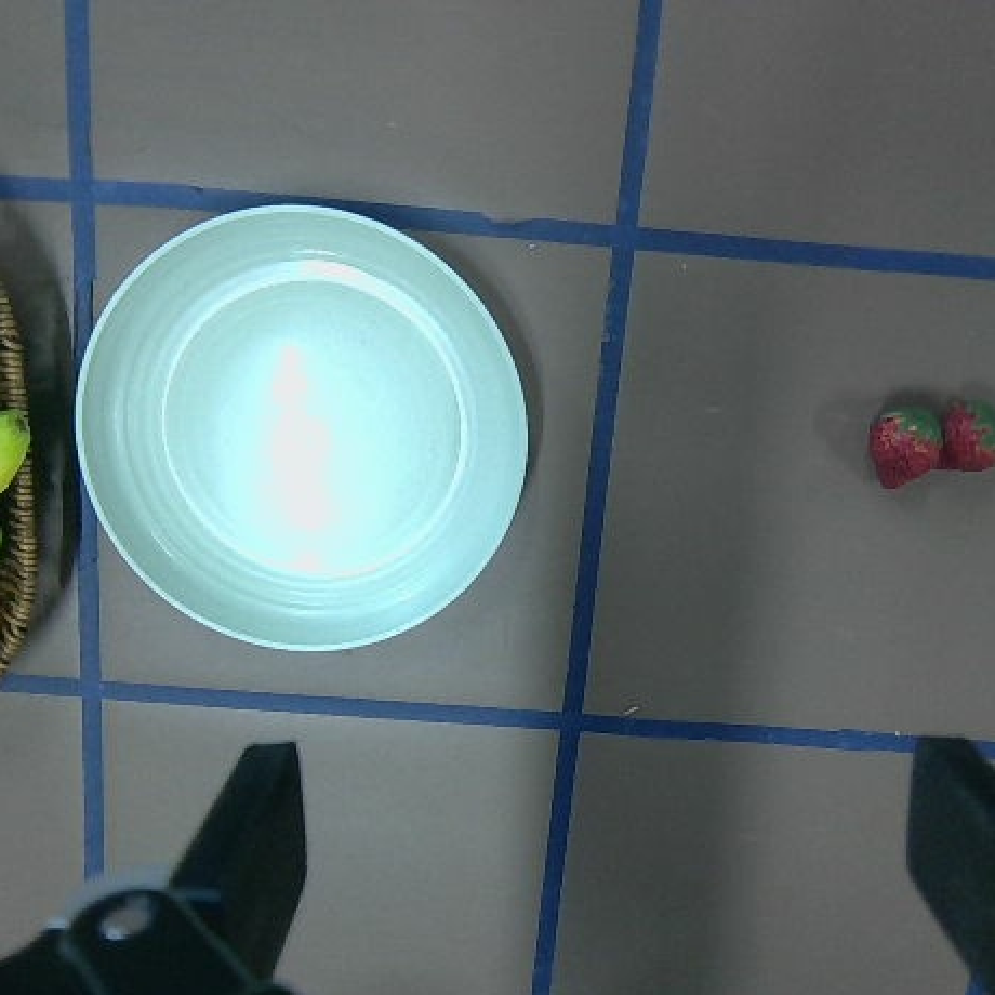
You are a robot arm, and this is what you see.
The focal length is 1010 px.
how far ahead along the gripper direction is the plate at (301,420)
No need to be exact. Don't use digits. Three hundred eight millimetres.
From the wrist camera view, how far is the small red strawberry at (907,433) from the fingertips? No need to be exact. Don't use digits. Three hundred thirty-eight millimetres.
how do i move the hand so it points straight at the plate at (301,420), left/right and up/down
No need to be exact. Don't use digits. Left by one hundred twenty-three millimetres, up by nineteen millimetres.
